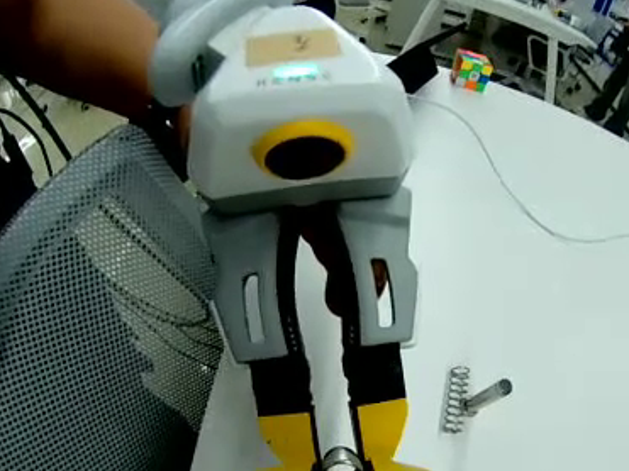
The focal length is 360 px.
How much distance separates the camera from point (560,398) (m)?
around 0.229 m
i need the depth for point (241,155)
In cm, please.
around 9.8 cm
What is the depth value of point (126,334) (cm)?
around 21.3 cm
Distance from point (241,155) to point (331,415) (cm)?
around 20.1 cm
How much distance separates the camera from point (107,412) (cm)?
around 18.7 cm
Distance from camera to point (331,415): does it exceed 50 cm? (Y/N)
N
